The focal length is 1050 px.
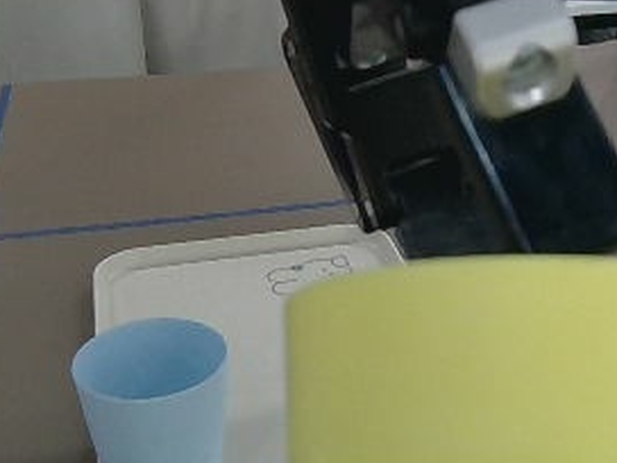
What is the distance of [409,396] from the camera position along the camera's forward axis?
0.350ft

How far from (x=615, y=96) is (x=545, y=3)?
101.3 centimetres

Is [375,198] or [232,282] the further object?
[232,282]

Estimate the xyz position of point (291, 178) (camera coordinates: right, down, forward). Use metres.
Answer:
(-0.015, -0.049, 0.963)

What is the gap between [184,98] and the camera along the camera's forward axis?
1166 millimetres

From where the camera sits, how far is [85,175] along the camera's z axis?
3.227ft

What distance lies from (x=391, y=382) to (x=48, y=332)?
66.0cm

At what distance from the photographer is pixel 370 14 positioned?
19.6cm

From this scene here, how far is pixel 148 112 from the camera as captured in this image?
1131 millimetres

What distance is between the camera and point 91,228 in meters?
0.885

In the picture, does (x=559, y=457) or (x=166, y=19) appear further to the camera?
(x=166, y=19)

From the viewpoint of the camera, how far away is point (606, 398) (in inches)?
4.00

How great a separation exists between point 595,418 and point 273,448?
520mm

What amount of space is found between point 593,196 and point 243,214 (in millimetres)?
715

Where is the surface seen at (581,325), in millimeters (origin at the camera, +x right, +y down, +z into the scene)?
(27, 9, 102)

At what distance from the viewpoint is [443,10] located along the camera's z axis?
0.579ft

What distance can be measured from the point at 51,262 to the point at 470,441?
2.492 ft

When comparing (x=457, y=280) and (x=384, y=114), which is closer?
(x=457, y=280)

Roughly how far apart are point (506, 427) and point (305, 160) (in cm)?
90.3

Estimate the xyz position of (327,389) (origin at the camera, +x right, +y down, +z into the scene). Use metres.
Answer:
(0.002, 0.017, 0.115)

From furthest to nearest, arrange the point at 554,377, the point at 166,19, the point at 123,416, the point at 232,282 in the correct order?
the point at 166,19
the point at 232,282
the point at 123,416
the point at 554,377

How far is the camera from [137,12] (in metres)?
1.778

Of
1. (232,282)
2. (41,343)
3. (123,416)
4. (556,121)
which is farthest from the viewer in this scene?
(232,282)
